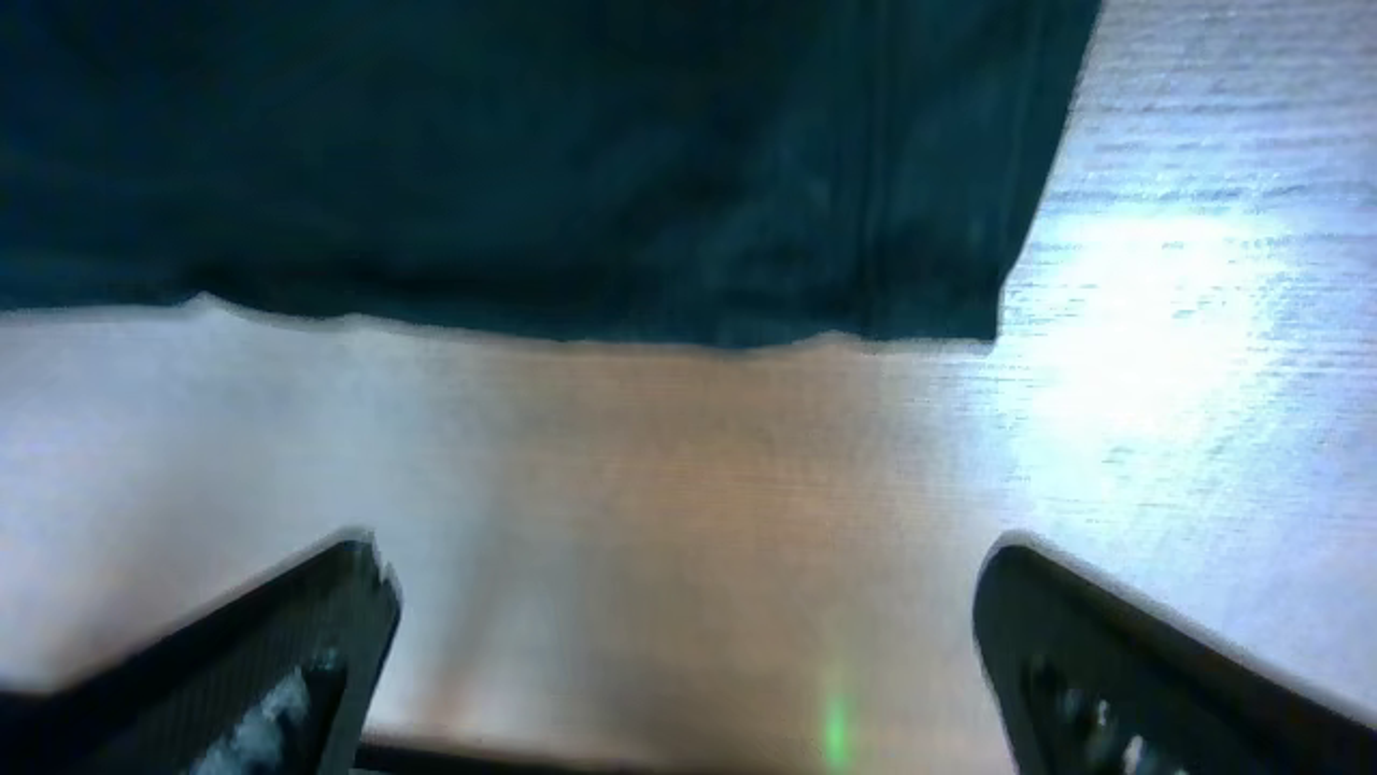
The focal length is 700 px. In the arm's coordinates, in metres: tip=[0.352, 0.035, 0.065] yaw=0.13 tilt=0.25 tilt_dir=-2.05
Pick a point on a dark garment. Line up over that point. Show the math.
Dark garment: pixel (724, 173)
Spot straight below the gripper: (733, 338)
Error right in the image ~ -0.003 m
Error up in the image ~ 0.039 m
Image right, in the arm's axes = (cos(yaw), sin(yaw)) = (cos(0.13), sin(0.13)) = (0.992, 0.130)
Image up, in the arm's axes = (-sin(yaw), cos(yaw)) = (-0.130, 0.992)
Move = error right * image right + error up * image up = -0.003 * (0.992, 0.130) + 0.039 * (-0.130, 0.992) = (-0.008, 0.038) m
Target = tip + move = (0.352, 0.035) + (-0.008, 0.038) = (0.344, 0.073) m
Length of the move = sqrt((-0.008)**2 + 0.038**2) = 0.039 m
Lined up already (within 0.02 m)? 0.039 >= 0.02, so no
